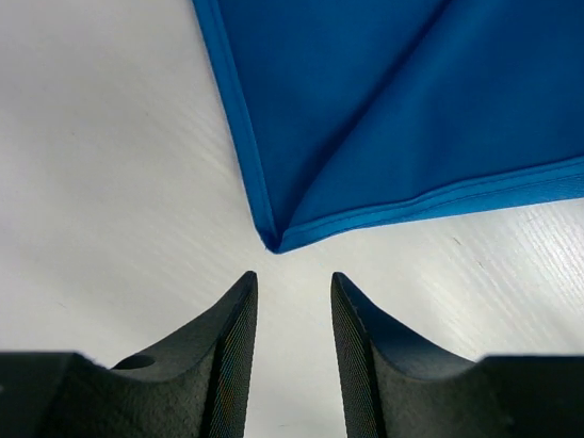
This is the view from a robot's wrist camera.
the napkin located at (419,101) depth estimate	6.1 inches
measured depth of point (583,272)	8.0 inches
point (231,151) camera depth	6.7 inches
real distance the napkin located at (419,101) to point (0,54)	6.0 inches
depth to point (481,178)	6.6 inches
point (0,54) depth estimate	6.0 inches
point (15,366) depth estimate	1.3 inches
